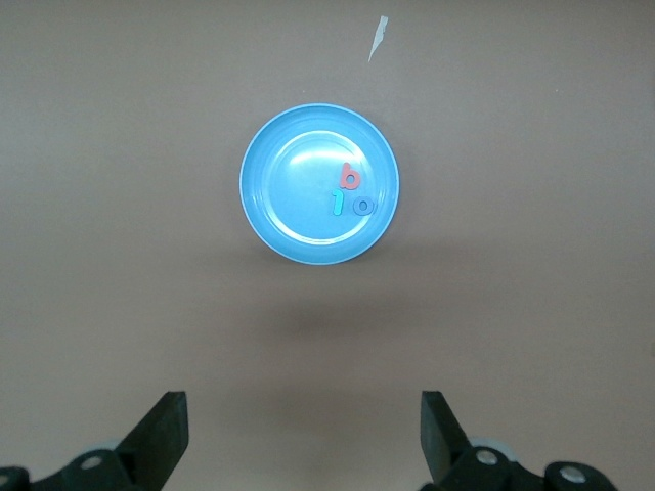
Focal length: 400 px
- remaining stroke from the jaw tips to the blue plate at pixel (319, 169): 0.36 meters
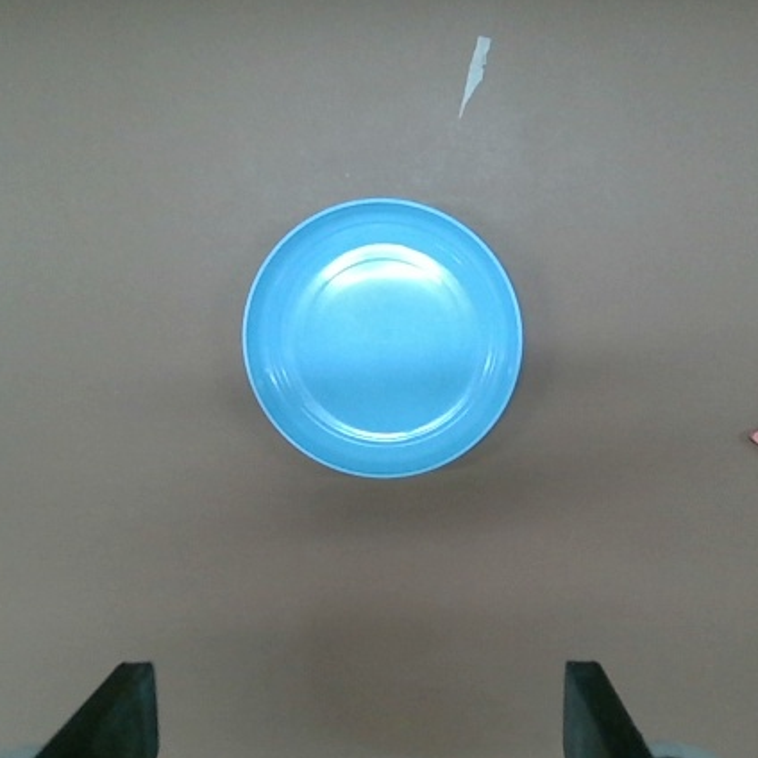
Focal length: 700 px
- remaining stroke from the jaw tips to the blue plate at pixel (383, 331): 0.35 meters
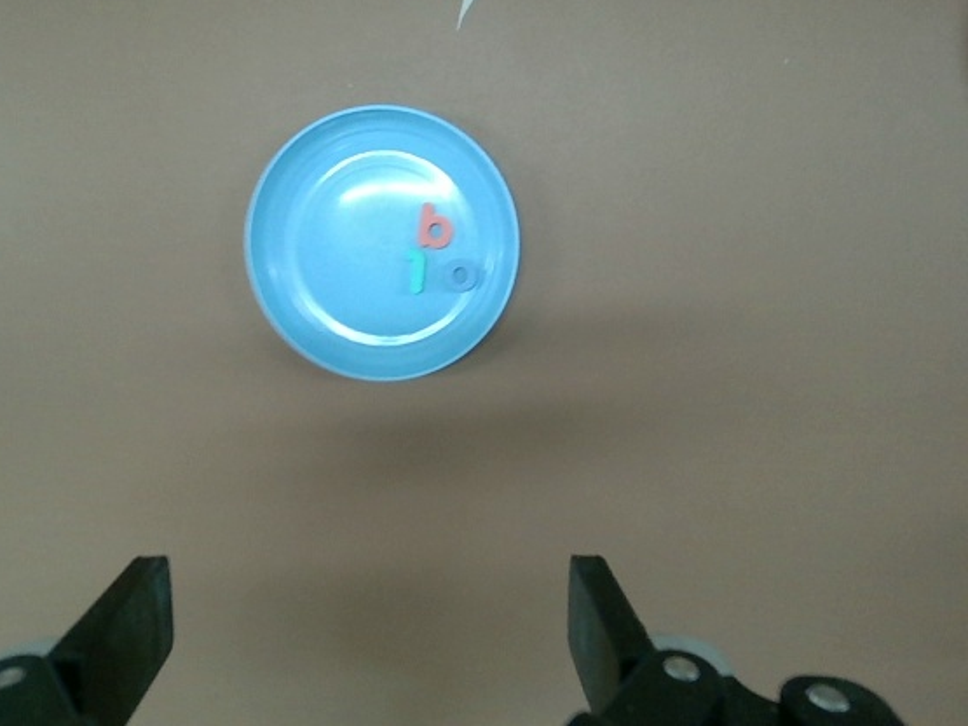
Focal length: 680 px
- remaining stroke from the jaw tips to the blue plate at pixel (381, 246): 0.35 meters
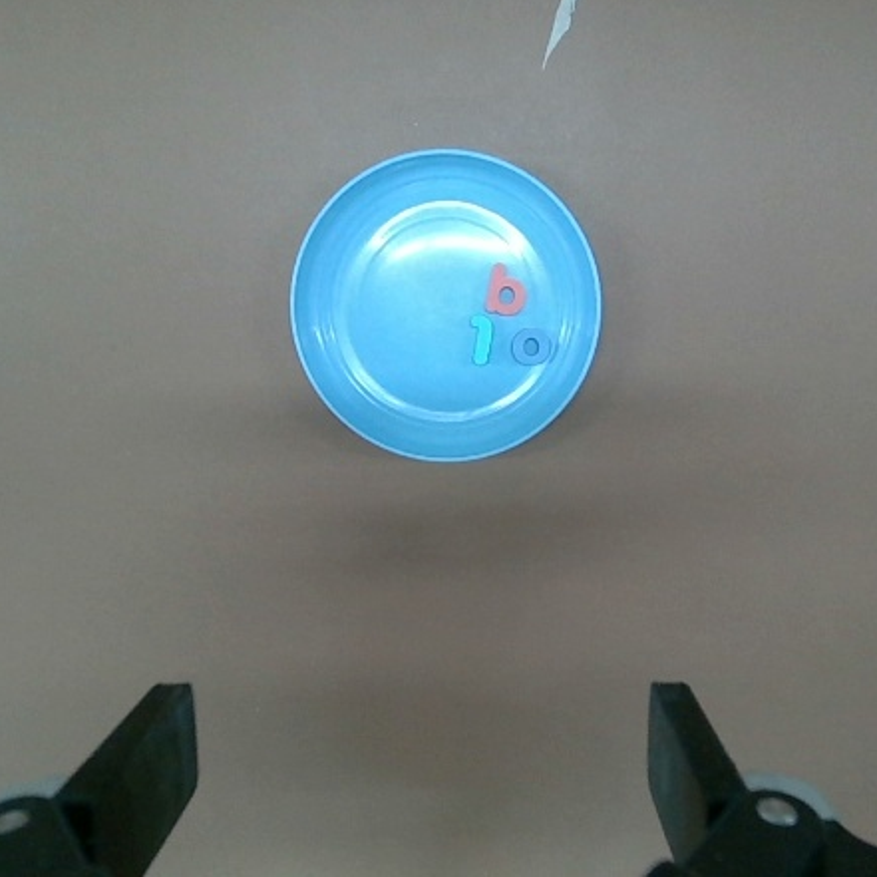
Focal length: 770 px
- remaining stroke from the jaw tips to the blue plate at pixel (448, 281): 0.36 meters
